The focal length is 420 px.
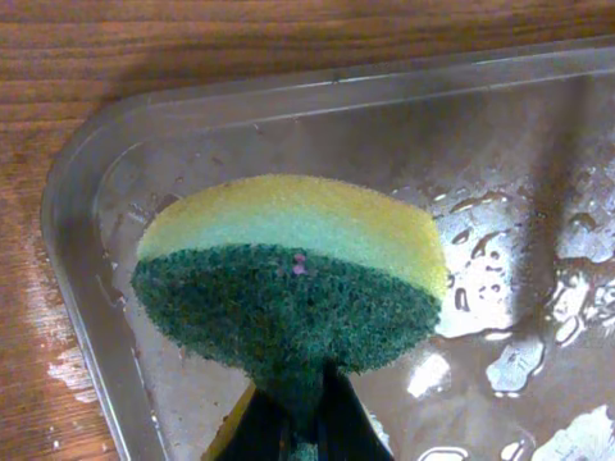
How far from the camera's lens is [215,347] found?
0.258ft

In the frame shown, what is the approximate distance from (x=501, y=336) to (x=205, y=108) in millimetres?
191

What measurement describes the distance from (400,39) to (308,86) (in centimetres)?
4.5

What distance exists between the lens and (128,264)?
0.17 metres

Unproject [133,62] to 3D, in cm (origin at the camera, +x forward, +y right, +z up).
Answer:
(15.1, -6.3, 6.2)

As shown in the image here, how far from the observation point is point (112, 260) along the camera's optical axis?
168 mm

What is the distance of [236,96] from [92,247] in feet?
0.27

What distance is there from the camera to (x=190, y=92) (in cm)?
15.3

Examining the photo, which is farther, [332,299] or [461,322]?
[461,322]

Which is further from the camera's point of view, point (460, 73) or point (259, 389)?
point (460, 73)

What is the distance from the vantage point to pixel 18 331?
0.17m

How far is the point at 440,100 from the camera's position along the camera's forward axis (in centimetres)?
17.9

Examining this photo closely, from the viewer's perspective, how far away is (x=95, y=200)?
159 millimetres

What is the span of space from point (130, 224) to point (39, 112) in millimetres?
51

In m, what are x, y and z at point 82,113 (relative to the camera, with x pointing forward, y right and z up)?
(0.152, -0.083, 0.043)

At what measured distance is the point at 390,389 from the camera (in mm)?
219

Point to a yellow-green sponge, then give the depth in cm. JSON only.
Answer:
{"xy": [296, 282], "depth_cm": 6.7}

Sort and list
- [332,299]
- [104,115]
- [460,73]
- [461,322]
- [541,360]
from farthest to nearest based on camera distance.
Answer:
[541,360] > [461,322] > [460,73] > [104,115] > [332,299]
